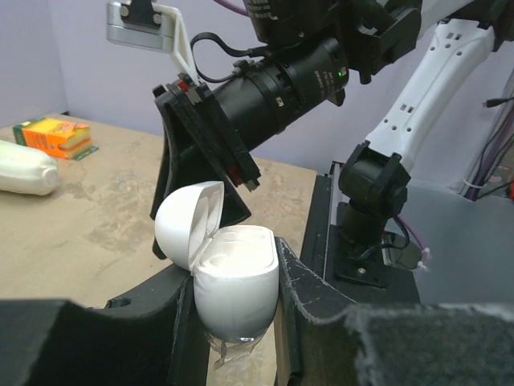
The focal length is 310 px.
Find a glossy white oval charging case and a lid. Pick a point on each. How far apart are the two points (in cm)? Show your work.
Glossy white oval charging case: at (233, 260), depth ≈ 10.2 cm
Lid: at (188, 217), depth ≈ 9.7 cm
Gap across the image ≈ 2.0 cm
Depth gap = 10.2 - 9.7 = 0.5 cm
Distance = √(gap across the image² + depth gap²) = √(2.0² + 0.5²) = 2.1 cm
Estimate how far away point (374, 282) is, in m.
0.418
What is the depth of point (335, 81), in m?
0.241
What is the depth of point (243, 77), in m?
0.230
